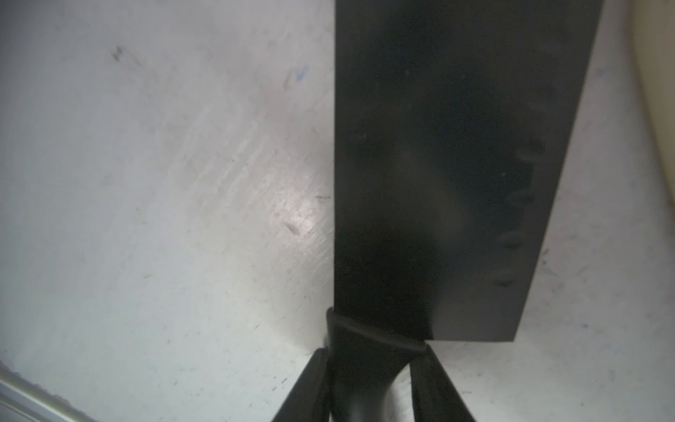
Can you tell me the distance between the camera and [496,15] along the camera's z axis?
60 millimetres

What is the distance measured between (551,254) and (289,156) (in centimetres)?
9.1

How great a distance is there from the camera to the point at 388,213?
2.96 inches

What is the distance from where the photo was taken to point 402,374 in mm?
94

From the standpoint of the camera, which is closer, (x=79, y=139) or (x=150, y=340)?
(x=79, y=139)

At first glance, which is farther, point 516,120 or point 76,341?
point 76,341

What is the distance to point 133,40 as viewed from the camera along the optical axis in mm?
66

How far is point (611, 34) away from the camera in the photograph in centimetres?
6.1

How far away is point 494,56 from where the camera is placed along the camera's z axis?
63 mm

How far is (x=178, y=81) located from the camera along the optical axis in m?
0.069

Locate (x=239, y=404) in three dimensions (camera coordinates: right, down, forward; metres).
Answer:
(-0.049, 0.085, 0.113)

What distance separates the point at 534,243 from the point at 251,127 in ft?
0.312

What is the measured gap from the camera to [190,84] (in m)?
0.069

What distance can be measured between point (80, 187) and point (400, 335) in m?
0.122

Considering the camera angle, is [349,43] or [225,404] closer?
[349,43]

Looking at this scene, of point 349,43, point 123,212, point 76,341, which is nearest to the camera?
point 349,43

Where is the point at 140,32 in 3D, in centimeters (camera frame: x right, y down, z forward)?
(-5.6, -4.7, 6.5)

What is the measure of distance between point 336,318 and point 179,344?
74 mm

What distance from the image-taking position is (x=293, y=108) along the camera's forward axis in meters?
0.070

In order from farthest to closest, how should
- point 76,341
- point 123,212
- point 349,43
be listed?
point 76,341 > point 123,212 > point 349,43

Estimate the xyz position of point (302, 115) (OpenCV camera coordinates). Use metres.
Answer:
(-0.011, -0.028, 0.070)

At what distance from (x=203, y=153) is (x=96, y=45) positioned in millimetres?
38

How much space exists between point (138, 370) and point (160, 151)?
99mm
